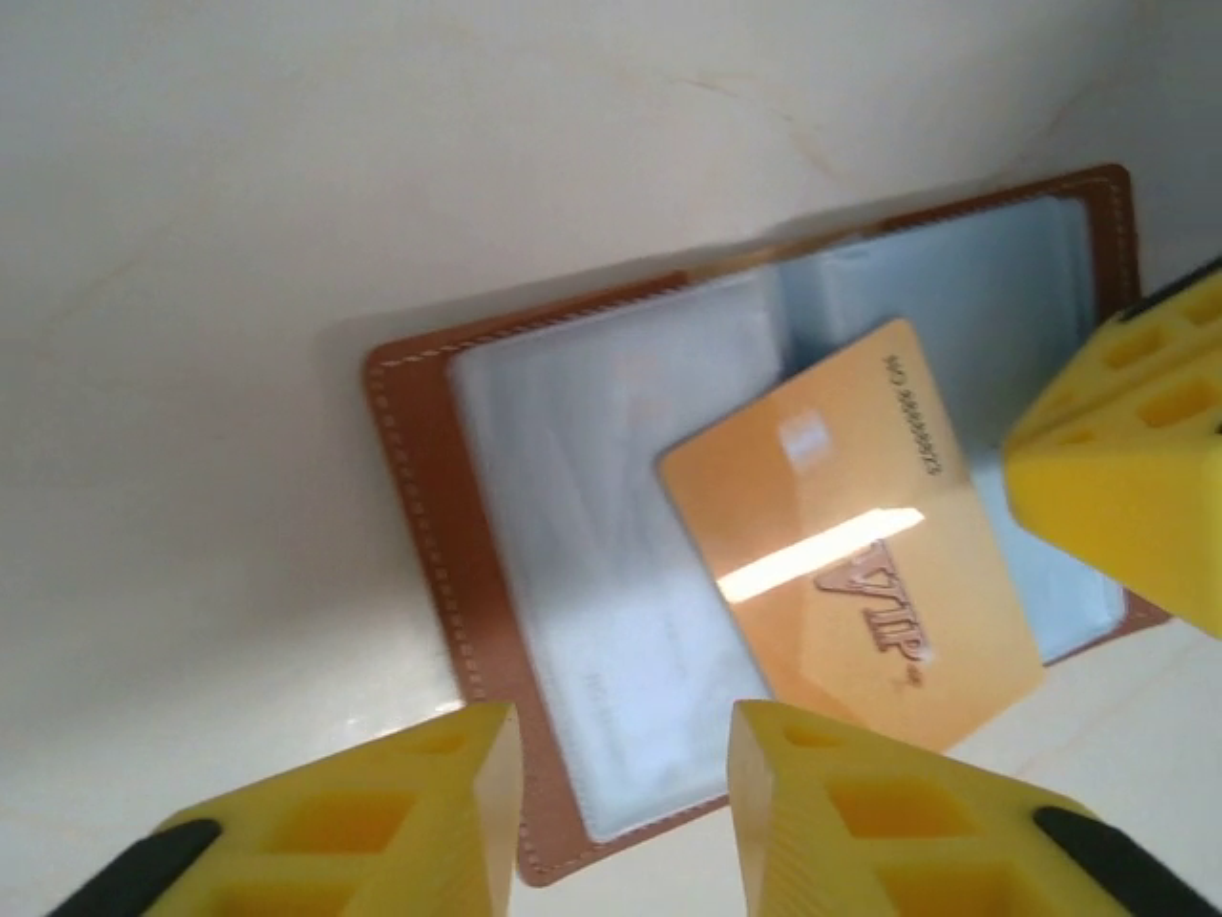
Edge to edge, how wide is the tan credit card at pixel (x=829, y=505)? Roughly is fine. Tell me briefly.
I'd put it at 0.05m.
